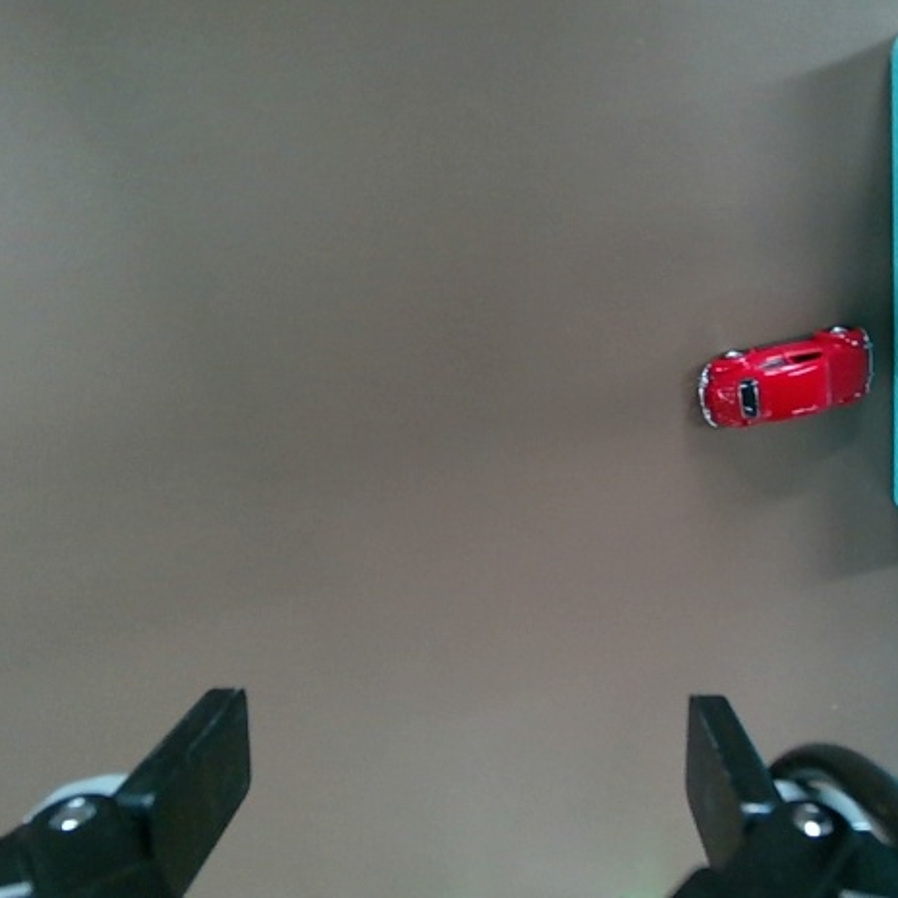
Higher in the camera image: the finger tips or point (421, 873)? In the camera image, the finger tips appear higher than point (421, 873).
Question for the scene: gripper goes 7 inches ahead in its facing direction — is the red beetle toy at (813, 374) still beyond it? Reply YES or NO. YES
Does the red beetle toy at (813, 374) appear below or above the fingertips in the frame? The red beetle toy at (813, 374) appears above the fingertips in the frame.
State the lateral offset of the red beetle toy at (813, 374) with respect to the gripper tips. Approximately 0.188 meters to the right.
